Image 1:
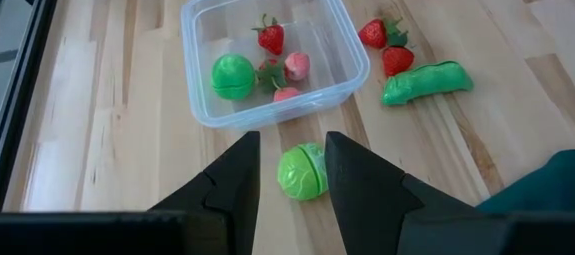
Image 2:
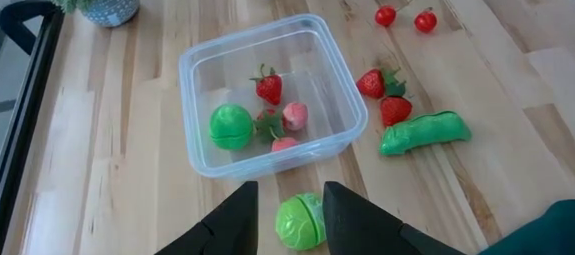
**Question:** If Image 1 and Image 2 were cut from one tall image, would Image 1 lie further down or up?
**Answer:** down

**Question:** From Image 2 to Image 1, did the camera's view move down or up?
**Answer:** down

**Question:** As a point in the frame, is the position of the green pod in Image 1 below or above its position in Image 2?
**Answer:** above

